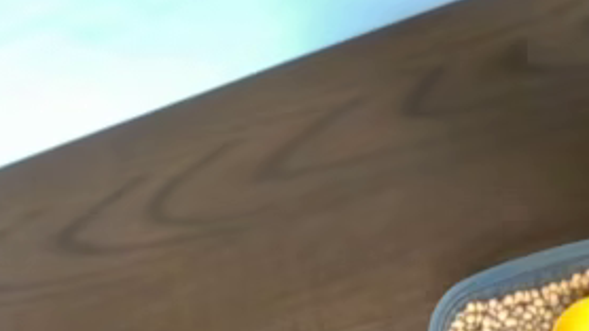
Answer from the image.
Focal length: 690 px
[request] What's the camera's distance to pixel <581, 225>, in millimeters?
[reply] ~489 millimeters.
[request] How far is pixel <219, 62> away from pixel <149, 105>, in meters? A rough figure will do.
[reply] ~0.08 meters.
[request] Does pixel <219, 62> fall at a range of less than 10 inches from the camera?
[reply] No.
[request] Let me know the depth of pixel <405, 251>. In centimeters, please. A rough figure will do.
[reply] ~53 centimeters.
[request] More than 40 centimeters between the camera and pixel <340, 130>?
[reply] Yes.
